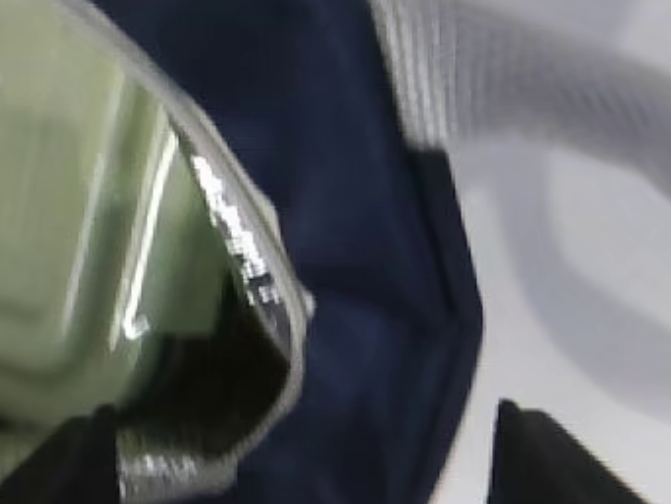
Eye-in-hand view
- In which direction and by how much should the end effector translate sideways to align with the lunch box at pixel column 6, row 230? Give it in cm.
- Left 6.2 cm
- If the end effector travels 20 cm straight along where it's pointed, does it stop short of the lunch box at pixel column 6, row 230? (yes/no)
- No
